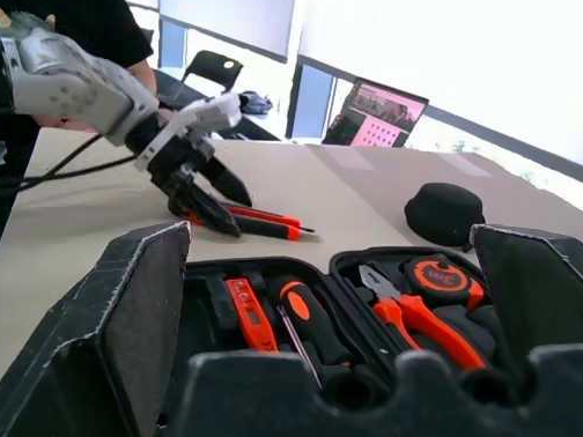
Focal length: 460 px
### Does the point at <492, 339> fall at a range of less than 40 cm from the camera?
yes

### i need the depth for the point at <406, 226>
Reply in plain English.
Roughly 53.4 cm.

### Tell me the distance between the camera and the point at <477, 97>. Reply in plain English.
The depth is 100.4 cm.

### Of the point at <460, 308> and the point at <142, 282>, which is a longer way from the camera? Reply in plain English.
I'd go with the point at <460, 308>.

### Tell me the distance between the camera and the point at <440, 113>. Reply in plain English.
Depth: 105.6 cm.

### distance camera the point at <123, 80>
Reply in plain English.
It's roughly 41.9 cm from the lens.

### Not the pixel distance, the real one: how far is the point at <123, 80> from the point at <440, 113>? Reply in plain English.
Around 81.9 cm, point to point.

